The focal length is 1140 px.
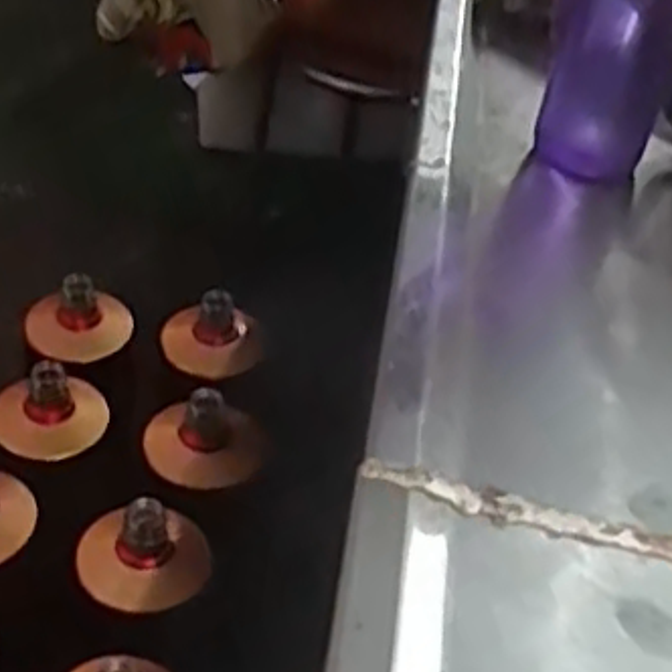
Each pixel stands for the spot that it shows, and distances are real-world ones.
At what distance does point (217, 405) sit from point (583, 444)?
0.790 feet

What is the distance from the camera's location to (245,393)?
0.80m

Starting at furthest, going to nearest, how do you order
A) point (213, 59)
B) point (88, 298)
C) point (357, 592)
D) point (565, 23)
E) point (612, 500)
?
1. point (213, 59)
2. point (88, 298)
3. point (565, 23)
4. point (612, 500)
5. point (357, 592)

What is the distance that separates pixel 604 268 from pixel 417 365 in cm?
20.1

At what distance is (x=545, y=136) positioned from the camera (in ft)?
2.56

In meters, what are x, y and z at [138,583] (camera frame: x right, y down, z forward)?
(-0.116, 0.145, 0.674)

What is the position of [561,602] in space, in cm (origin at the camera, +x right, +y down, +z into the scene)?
(9.1, 10.8, 49.1)

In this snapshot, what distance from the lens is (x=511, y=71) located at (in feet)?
2.94

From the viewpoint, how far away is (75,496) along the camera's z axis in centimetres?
74.7

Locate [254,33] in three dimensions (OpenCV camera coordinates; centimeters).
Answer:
(-11.2, -41.8, 155.3)

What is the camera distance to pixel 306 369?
0.77 meters

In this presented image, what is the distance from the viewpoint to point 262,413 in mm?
785

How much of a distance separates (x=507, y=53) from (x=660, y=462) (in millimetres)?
411

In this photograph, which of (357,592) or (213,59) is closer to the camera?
(357,592)

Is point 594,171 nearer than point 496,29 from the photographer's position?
Yes

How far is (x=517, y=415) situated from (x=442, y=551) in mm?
171

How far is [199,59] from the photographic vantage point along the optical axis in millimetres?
1514

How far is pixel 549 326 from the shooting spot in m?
0.69

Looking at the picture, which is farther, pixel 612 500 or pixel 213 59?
pixel 213 59

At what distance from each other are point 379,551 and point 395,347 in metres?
0.13

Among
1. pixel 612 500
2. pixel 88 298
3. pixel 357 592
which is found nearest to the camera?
pixel 357 592

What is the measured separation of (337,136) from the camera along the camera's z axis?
1.80 m

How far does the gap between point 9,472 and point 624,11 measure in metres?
0.48
